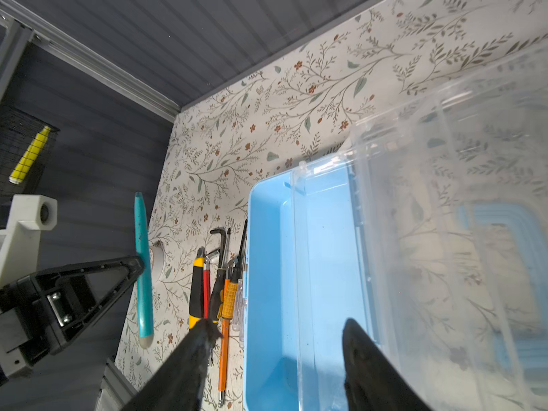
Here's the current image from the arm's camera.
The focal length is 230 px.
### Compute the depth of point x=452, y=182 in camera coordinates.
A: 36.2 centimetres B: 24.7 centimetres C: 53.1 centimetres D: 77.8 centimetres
B

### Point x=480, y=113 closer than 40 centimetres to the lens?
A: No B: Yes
B

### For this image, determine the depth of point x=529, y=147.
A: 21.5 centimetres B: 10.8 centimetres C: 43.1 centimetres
A

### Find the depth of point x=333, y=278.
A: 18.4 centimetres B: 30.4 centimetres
B

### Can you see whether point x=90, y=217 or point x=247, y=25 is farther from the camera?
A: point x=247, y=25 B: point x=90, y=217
B

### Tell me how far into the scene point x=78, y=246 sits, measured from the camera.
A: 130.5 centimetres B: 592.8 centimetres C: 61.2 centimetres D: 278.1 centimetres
C

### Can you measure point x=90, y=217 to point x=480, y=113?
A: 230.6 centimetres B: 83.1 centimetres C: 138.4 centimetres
B

